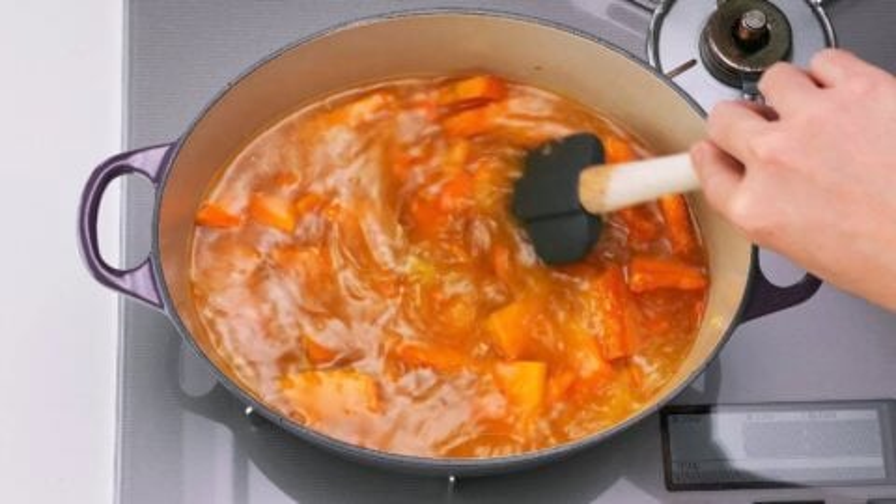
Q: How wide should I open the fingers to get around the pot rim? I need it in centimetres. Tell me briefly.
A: Just about 23.8 centimetres.
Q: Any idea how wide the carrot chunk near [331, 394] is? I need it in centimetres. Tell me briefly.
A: I'd put it at 2.3 centimetres.
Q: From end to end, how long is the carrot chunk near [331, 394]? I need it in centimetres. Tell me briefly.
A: It comes to about 4.5 centimetres.
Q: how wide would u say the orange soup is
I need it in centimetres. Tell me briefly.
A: 24.3 centimetres wide.
